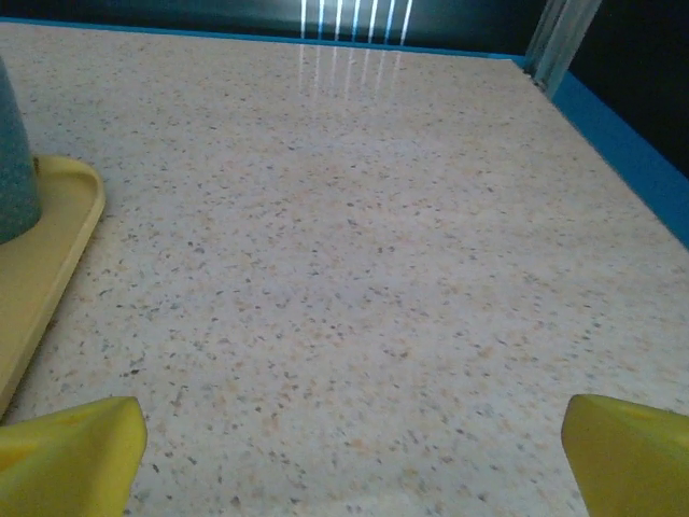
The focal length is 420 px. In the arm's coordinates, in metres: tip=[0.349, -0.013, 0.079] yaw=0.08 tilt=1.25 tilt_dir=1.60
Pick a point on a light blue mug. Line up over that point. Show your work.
Light blue mug: pixel (19, 205)
Where the gripper would land: (326, 508)
Offset right in the image ≈ -0.146 m
Offset up in the image ≈ 0.112 m
Image right, in the arm's axes = (cos(yaw), sin(yaw)) = (cos(0.08), sin(0.08)) = (0.997, 0.080)
Image up, in the arm's axes = (-sin(yaw), cos(yaw)) = (-0.080, 0.997)
Move = offset right · image right + offset up · image up = -0.146 · (0.997, 0.080) + 0.112 · (-0.080, 0.997) = (-0.155, 0.100) m
New position = tip + move = (0.349, -0.013) + (-0.155, 0.100) = (0.194, 0.087) m
Distance to move = √((-0.155)² + 0.100²) = 0.184 m
Lined up before moving (within 0.02 m)? 0.184 ≥ 0.02, so no
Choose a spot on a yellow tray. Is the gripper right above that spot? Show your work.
Yellow tray: pixel (39, 261)
Where the gripper would land: (326, 508)
Offset right in the image ≈ -0.135 m
Offset up in the image ≈ 0.094 m
Image right, in the arm's axes = (cos(yaw), sin(yaw)) = (cos(0.08), sin(0.08)) = (0.997, 0.080)
Image up, in the arm's axes = (-sin(yaw), cos(yaw)) = (-0.080, 0.997)
Move = offset right · image right + offset up · image up = -0.135 · (0.997, 0.080) + 0.094 · (-0.080, 0.997) = (-0.142, 0.083) m
New position = tip + move = (0.349, -0.013) + (-0.142, 0.083) = (0.207, 0.070) m
Distance to move = √((-0.142)² + 0.083²) = 0.164 m
Lined up (within 0.02 m)? 0.164 ≥ 0.02, so no
